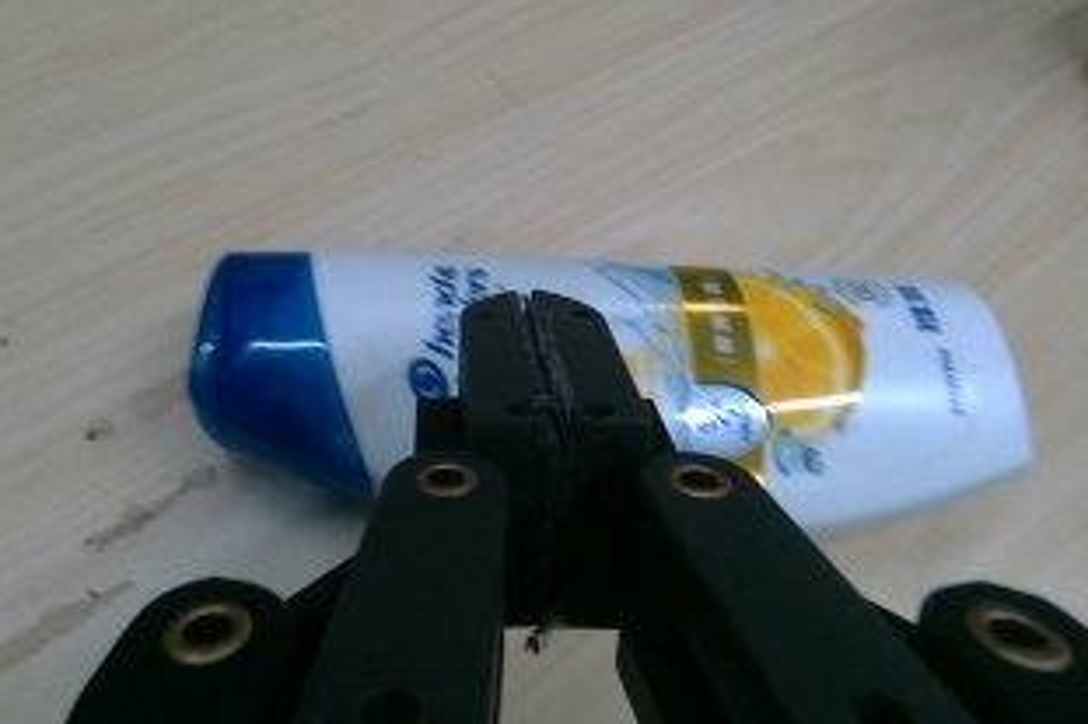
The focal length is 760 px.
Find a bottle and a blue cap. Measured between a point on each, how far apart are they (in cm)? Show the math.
Bottle: at (830, 379), depth ~ 15.0 cm
Blue cap: at (264, 382), depth ~ 14.7 cm
Difference across the image ~ 11.1 cm
Depth difference = 15.0 - 14.7 = 0.3 cm
Total distance = sqrt(difference across the image**2 + depth difference**2) = sqrt(11.1**2 + 0.3**2) = 11.1 cm
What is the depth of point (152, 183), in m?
0.22
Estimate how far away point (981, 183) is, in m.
0.23
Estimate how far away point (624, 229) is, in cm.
21.6
